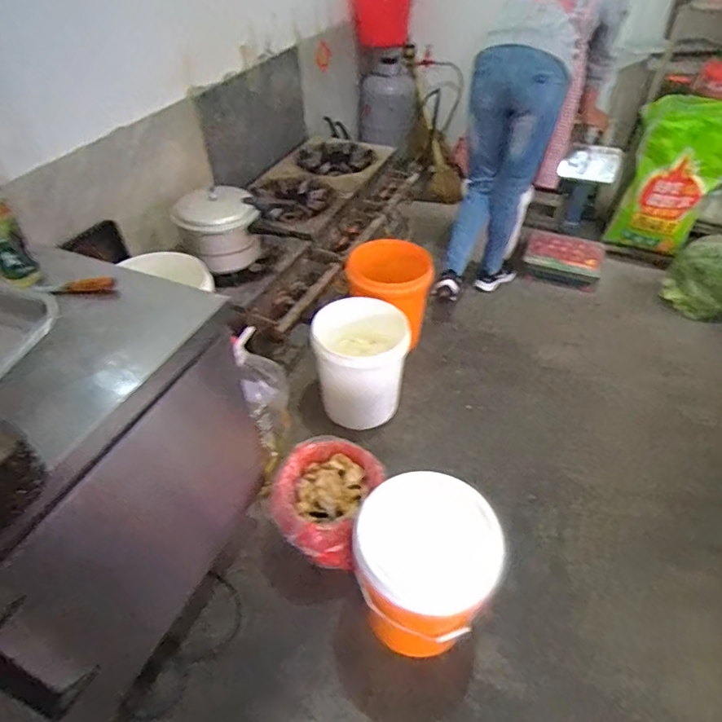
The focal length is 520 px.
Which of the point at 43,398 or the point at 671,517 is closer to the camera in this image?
the point at 43,398

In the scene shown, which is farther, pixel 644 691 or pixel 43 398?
pixel 644 691

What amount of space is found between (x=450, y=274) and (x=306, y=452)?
1.049m

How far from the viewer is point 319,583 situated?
4.615 feet

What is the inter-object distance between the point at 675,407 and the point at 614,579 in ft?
2.608

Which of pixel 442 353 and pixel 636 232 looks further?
pixel 636 232

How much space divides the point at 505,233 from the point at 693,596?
57.94 inches

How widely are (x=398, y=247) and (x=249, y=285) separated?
55.4cm

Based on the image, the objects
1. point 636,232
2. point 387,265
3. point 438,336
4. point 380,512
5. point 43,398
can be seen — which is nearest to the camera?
point 43,398

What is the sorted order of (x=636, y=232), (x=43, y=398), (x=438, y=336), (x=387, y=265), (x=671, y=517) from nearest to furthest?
(x=43, y=398)
(x=671, y=517)
(x=387, y=265)
(x=438, y=336)
(x=636, y=232)

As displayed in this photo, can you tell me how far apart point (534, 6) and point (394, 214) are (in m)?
1.114

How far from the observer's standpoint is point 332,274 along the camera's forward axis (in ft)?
6.370

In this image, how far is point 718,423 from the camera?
1845 millimetres

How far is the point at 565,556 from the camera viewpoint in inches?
58.02

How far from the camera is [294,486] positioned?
1363 millimetres

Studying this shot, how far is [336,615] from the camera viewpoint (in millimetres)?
1336

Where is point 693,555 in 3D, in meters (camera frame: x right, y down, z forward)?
(0.970, 0.566, 1.507)

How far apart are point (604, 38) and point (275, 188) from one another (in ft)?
4.588

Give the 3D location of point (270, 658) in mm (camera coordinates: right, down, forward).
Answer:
(-226, 739, 1287)

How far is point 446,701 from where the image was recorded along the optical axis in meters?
1.211

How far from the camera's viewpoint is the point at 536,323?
7.517 ft

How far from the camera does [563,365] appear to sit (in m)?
2.132

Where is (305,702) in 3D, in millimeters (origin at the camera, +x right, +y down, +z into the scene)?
(-130, 798, 1208)
